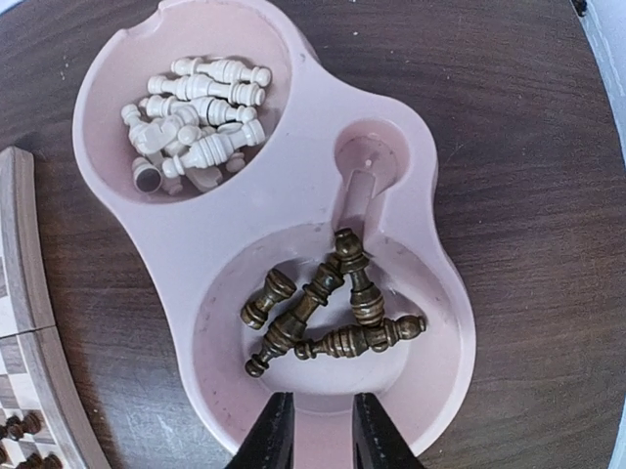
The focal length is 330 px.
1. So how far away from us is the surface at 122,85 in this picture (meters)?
Approximately 0.175 meters.
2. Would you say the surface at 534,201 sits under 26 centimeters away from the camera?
Yes.
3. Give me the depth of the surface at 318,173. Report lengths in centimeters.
Approximately 14.2 centimeters.
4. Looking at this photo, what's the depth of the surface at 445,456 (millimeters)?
Approximately 178 millimeters.
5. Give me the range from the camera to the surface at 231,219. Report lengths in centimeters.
Approximately 14.1 centimeters.
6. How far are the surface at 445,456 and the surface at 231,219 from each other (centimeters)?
Approximately 20.4 centimeters.
